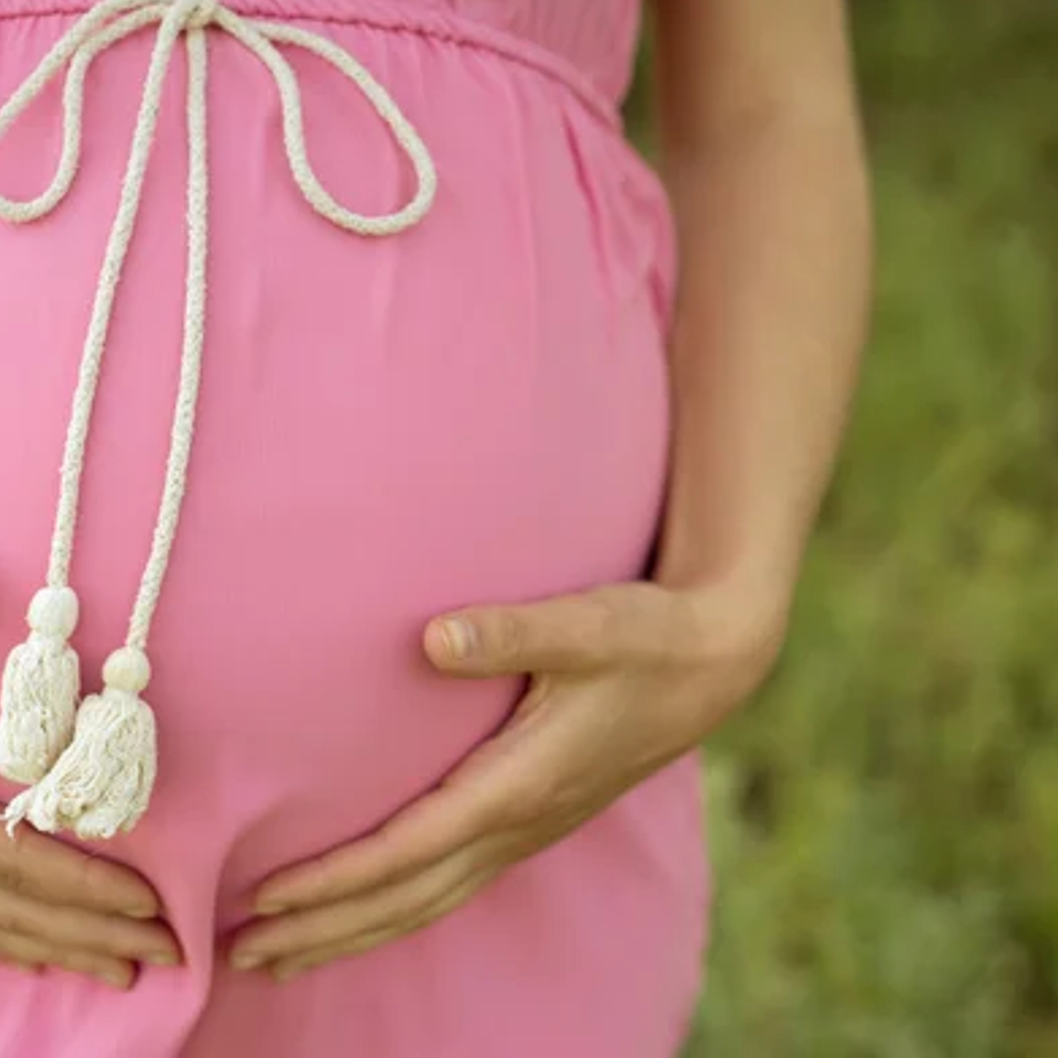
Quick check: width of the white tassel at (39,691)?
22 millimetres.

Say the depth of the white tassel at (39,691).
781 millimetres.

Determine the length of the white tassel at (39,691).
60 millimetres.

